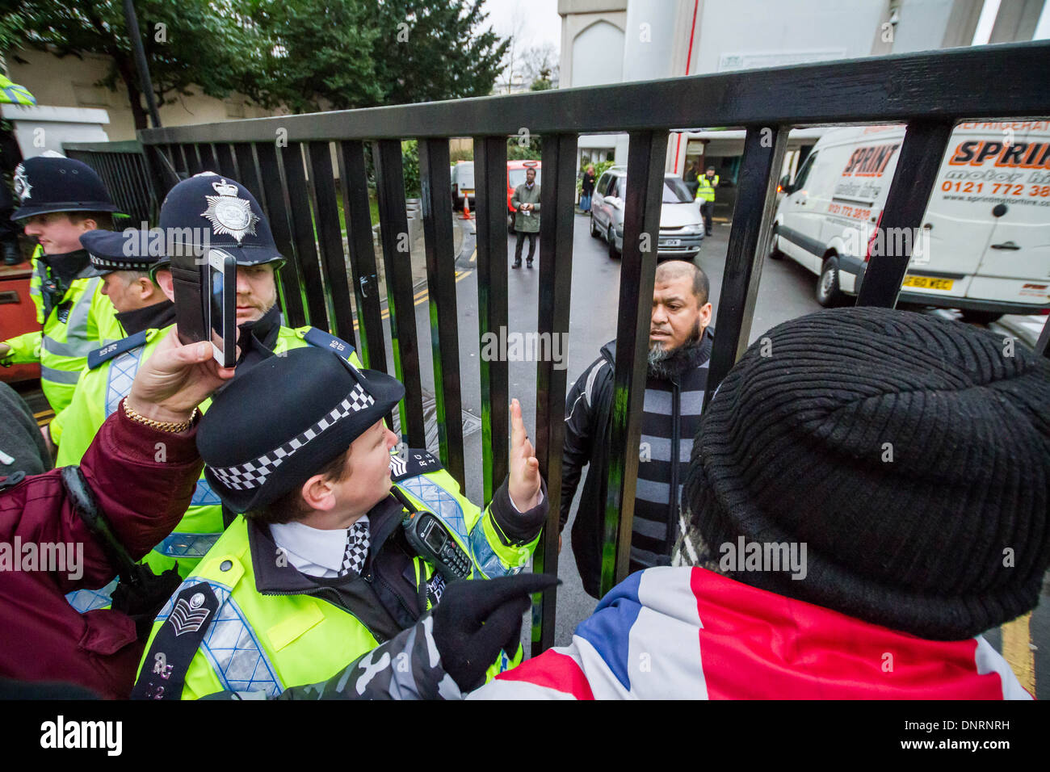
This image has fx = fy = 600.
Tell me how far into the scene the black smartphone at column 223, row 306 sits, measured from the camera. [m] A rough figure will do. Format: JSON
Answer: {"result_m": 0.59}
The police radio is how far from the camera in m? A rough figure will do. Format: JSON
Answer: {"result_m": 0.73}
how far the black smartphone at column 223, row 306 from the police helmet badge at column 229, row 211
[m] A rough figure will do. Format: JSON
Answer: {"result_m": 0.43}
